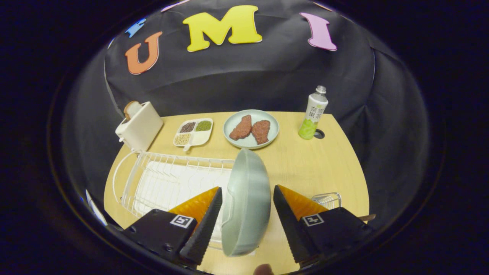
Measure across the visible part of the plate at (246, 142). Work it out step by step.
Physical span: about 21.9 cm
Edge pixels: (223, 129), (278, 129)
Apparent span = 278 - 223 = 55 px
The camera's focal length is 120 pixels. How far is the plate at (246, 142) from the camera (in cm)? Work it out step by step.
Depth = focal length * physical span / apparent span = 120 * 21.9 / 55 = 47.8 cm
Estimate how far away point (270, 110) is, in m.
0.681
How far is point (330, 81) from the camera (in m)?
0.482
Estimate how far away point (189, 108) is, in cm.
66.3
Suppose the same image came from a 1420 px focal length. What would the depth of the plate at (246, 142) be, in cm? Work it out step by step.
Depth = focal length * physical span / apparent span = 1420 * 21.9 / 55 = 565.4 cm
